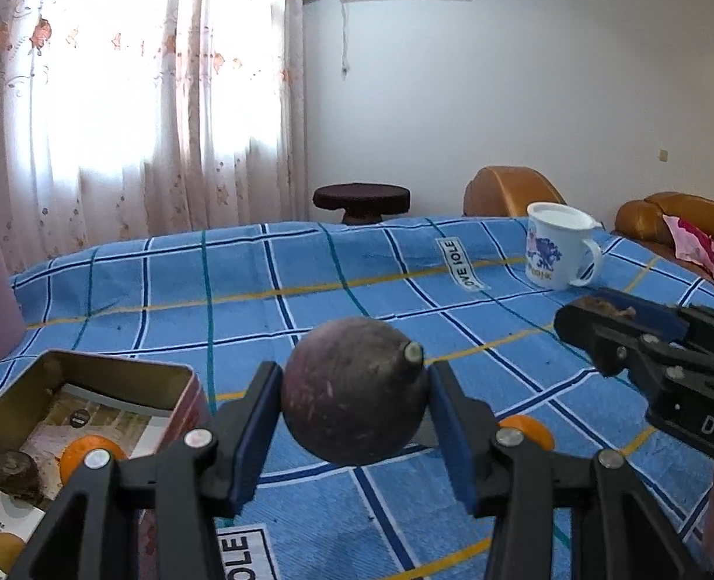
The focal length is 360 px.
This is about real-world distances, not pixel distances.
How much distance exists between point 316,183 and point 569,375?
2.511 metres

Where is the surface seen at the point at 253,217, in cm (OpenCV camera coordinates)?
(-61.7, -42.9, 202.8)

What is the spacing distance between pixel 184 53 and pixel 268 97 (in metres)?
0.838

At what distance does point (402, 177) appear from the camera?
244.5 cm

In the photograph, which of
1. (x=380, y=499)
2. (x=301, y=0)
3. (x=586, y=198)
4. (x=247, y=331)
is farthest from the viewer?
(x=586, y=198)

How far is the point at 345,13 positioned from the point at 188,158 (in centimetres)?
174.5

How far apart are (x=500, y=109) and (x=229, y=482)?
2616 mm

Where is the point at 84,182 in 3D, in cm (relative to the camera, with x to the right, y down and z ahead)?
(-90.4, -34.9, 88.9)

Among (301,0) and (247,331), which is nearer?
(247,331)

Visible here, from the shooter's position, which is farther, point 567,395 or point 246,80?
point 246,80

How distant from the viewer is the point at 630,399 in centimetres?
21.4

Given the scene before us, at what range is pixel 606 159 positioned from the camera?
2032mm

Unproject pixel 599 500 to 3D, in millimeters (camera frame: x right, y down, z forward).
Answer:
(52, 45, 53)

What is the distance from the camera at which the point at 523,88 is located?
2.000 m

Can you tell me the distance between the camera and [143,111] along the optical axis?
1039 millimetres

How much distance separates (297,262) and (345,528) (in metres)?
0.309

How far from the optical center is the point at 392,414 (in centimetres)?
9.9

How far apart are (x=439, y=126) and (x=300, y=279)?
225.5 centimetres

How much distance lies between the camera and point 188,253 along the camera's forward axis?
393mm

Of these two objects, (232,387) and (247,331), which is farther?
(247,331)

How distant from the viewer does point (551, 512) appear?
5.2cm

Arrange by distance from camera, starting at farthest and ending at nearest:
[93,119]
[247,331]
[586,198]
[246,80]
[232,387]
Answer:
[586,198] → [246,80] → [93,119] → [247,331] → [232,387]

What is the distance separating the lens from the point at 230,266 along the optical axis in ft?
1.299
